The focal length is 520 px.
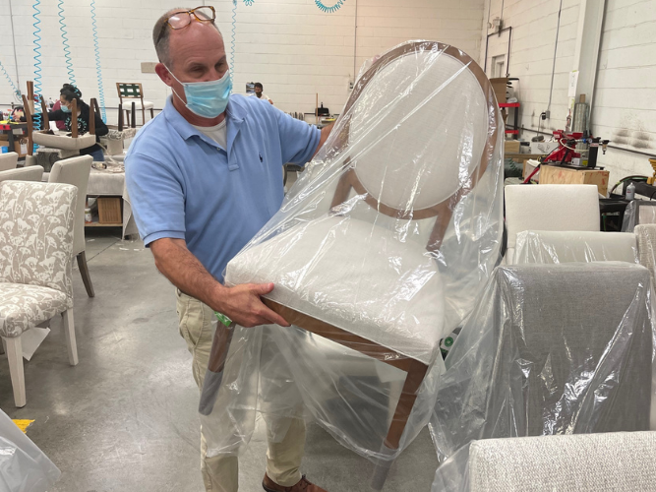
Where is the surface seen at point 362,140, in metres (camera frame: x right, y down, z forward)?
(0.07, -0.22, 1.08)

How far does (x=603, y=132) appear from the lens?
182 inches

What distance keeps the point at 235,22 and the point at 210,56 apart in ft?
25.5

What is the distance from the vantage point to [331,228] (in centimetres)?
103

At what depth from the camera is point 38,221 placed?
246 cm

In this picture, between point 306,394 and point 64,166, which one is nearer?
point 306,394

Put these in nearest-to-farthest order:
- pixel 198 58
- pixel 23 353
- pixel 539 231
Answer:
pixel 198 58 < pixel 539 231 < pixel 23 353

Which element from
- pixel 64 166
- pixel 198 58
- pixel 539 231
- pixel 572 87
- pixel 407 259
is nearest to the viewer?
pixel 407 259

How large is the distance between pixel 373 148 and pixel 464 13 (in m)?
8.31

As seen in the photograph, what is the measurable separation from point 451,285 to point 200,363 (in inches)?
28.0

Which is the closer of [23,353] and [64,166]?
[23,353]

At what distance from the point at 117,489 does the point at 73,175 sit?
2.20m

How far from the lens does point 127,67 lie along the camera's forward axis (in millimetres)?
8495

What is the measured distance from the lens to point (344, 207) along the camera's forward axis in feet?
3.53

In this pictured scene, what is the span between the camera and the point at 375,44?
27.5 ft

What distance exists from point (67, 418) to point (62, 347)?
745 millimetres

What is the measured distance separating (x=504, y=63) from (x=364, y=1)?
2.42m

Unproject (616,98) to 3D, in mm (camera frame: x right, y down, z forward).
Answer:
(2494, -1272, 4404)

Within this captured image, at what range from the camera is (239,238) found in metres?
1.24

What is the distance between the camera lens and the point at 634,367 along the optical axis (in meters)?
1.24

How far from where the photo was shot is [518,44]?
6761mm

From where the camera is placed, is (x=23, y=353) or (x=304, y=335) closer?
(x=304, y=335)

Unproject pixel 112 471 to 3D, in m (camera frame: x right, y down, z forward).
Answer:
(-0.74, 0.78, 1.84)
